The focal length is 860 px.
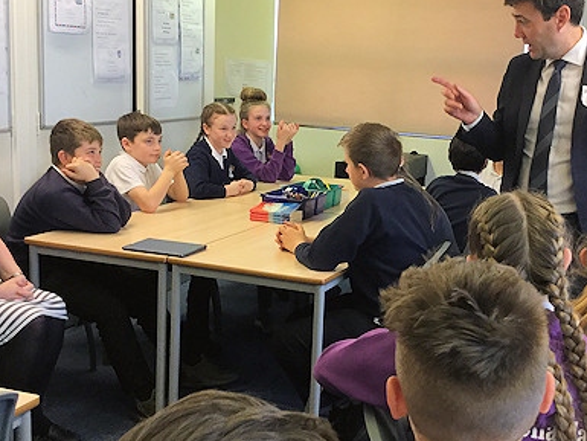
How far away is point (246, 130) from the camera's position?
498cm

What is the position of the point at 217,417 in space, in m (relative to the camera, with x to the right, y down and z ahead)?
(-0.05, 0.14, 0.63)

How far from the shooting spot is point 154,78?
5.00 metres

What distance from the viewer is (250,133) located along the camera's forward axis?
16.3ft

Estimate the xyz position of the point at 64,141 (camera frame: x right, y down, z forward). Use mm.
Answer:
(-899, -313, 3481)

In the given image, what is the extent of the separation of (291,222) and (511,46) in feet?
9.95

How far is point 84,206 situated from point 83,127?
0.32 m

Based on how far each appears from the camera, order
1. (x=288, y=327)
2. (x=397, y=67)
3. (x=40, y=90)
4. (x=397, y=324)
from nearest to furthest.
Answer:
(x=397, y=324)
(x=288, y=327)
(x=40, y=90)
(x=397, y=67)

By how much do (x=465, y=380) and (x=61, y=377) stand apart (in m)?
3.07

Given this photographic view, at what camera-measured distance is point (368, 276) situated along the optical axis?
312cm

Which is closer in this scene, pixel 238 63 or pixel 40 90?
pixel 40 90

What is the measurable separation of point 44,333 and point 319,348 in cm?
93

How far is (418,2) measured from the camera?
6.33 metres

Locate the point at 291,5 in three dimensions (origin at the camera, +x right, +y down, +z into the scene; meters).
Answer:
(-0.01, -1.67, 6.72)

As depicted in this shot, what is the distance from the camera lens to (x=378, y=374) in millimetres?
1660

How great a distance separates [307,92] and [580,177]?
441cm

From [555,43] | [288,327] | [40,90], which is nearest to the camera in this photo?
[555,43]

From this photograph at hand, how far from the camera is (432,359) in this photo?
104 cm

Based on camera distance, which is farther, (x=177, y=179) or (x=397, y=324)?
(x=177, y=179)

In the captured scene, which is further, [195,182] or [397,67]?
[397,67]

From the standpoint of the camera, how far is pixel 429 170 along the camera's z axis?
6499 millimetres

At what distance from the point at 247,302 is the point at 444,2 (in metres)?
2.78

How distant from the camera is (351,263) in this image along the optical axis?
3113 mm
